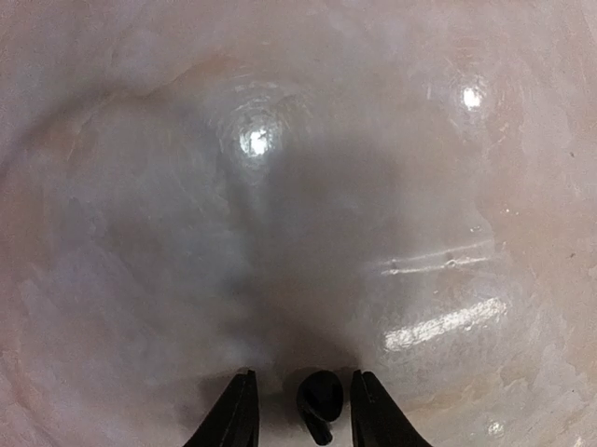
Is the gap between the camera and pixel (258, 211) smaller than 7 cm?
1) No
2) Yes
1)
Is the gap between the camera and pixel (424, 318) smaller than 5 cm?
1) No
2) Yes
1)
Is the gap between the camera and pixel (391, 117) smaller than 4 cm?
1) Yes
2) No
2)
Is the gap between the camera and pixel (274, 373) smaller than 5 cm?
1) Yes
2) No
2)
